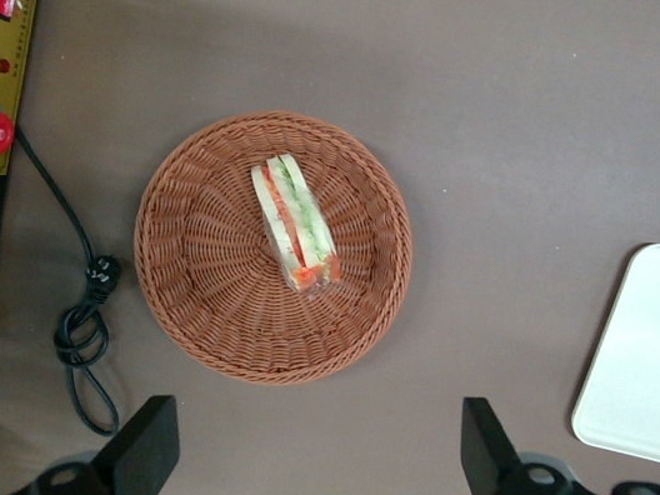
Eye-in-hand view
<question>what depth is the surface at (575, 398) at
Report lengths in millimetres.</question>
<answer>587 millimetres</answer>
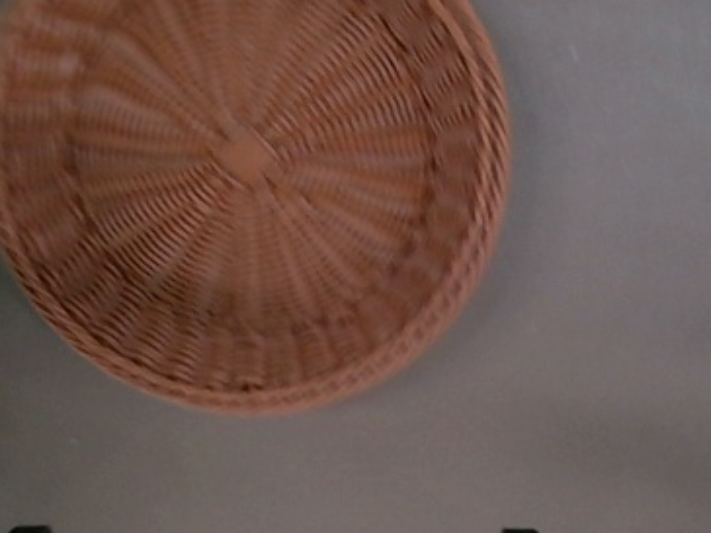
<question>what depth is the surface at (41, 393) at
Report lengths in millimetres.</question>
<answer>501 millimetres</answer>
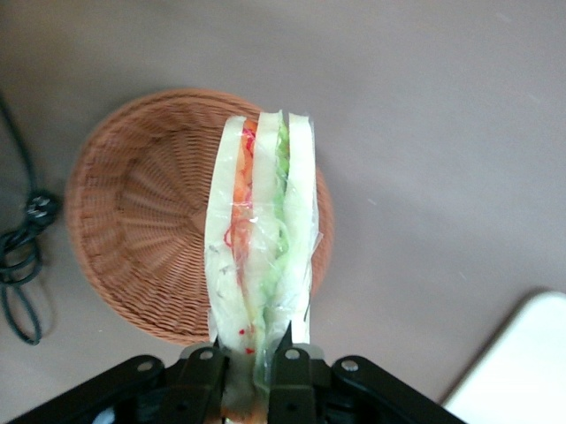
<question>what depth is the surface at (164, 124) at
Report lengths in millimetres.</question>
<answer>371 millimetres</answer>
